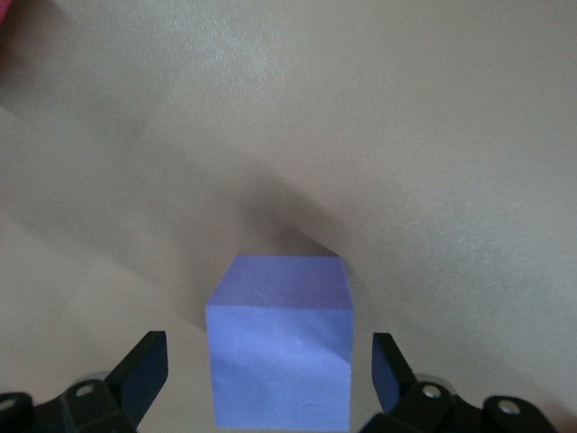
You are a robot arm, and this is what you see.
Give the depth of the purple block near column 280, row 356 relative to the camera.
The scene depth at the purple block near column 280, row 356 is 14.3 centimeters.
From the camera's point of view, is the point at column 8, row 261 or the point at column 367, row 41 farther away?
Of the point at column 367, row 41 and the point at column 8, row 261, the one farther from the camera is the point at column 8, row 261.
How far into the scene is the point at column 168, row 325, counting from the camera?
Along the camera's viewing axis, the point at column 168, row 325 is 21.2 centimeters out.
What is the direct line distance between the purple block near column 280, row 356 and the point at column 168, row 325?
The distance separating the purple block near column 280, row 356 and the point at column 168, row 325 is roughly 9.9 centimeters.
From the camera, how far is the point at column 285, row 202?
The camera's distance to the point at column 285, row 202 comes out to 19.0 centimeters.
